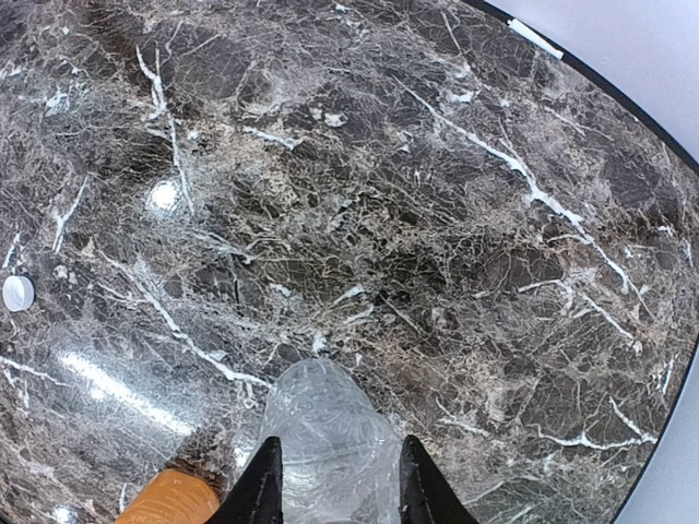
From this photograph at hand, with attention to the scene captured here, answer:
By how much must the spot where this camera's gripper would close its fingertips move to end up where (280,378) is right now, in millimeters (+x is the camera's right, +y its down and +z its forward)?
(-43, 32, 168)

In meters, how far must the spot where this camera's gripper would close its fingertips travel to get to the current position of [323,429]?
0.165

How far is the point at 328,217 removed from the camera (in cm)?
26.5

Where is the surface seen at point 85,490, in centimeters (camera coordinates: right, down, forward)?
(-23.8, 21.4, 25.0)

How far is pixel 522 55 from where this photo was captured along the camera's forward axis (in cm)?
27.5

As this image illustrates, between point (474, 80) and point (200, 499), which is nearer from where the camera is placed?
point (200, 499)

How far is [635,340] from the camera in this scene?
276 mm

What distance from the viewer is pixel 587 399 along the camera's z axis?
272 mm

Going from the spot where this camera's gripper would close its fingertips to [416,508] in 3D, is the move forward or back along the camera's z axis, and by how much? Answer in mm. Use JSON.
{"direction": "back", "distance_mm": 23}

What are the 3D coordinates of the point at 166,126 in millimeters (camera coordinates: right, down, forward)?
(-136, -108, 261)

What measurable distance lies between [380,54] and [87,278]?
298 millimetres

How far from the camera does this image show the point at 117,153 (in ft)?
0.850

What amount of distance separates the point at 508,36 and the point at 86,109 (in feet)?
1.255

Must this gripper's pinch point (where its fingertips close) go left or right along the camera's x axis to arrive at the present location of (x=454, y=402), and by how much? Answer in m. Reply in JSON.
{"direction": "right", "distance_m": 0.089}

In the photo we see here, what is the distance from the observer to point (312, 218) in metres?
0.265

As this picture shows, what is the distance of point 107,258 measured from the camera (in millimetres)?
257

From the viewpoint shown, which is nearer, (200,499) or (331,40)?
(200,499)

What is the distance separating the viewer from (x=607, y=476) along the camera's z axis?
0.272 meters

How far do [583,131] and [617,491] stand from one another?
37.4 centimetres

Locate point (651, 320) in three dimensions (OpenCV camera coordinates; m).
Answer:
(0.307, 0.056, 0.277)

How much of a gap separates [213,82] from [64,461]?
1.194ft

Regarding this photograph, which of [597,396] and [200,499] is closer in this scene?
[200,499]

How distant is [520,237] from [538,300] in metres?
0.054

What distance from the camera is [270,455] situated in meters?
0.081

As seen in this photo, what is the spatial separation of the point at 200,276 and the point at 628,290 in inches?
14.58
